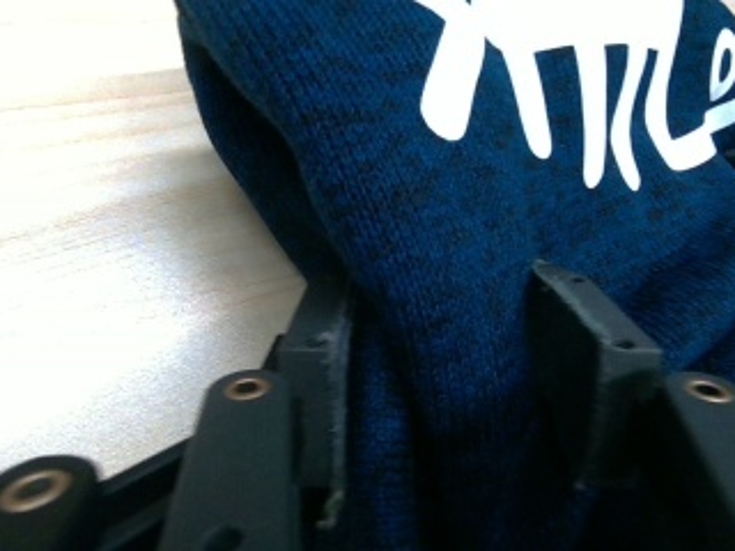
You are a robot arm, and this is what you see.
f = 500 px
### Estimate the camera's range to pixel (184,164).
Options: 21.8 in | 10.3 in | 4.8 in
4.8 in

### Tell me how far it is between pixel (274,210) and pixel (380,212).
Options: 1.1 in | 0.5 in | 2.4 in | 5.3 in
1.1 in

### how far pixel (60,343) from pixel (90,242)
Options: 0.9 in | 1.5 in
0.9 in

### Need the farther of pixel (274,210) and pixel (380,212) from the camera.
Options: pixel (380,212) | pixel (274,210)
pixel (274,210)

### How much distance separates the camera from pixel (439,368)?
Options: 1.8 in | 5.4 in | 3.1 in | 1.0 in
3.1 in

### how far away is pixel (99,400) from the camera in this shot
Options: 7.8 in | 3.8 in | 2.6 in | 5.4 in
3.8 in

